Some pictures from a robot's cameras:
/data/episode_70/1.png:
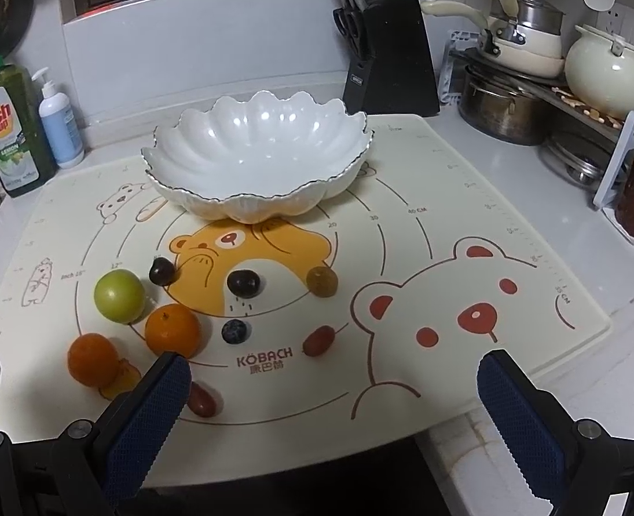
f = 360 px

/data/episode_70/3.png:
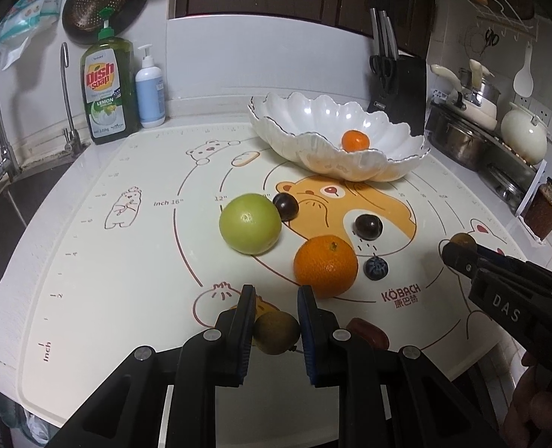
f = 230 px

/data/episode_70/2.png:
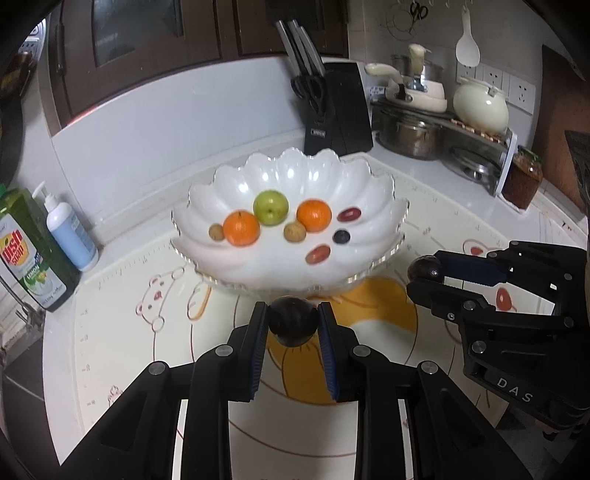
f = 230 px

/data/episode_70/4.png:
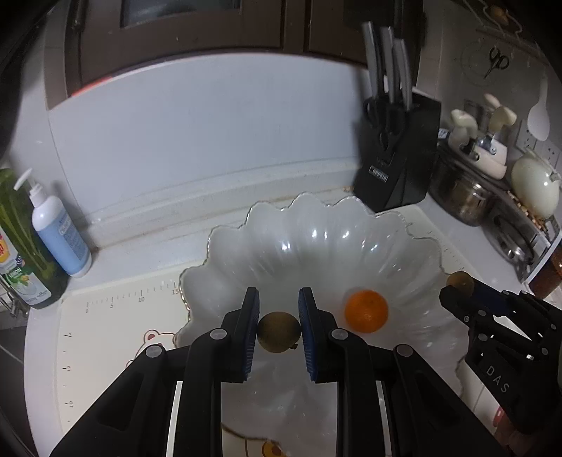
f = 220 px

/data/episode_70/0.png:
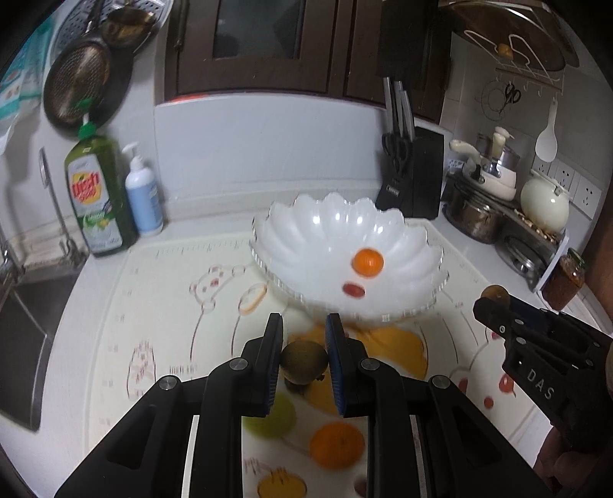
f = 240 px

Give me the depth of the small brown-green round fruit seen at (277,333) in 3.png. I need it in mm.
around 97 millimeters
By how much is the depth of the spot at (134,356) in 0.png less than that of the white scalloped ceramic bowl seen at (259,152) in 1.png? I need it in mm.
285 millimeters
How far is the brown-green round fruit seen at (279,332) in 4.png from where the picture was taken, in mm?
around 102 millimeters
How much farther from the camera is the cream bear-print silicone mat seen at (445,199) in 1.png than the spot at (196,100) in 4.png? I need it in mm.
200 millimeters
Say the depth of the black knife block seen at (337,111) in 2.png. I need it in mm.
around 384 millimeters
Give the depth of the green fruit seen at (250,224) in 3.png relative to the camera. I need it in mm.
around 165 millimeters
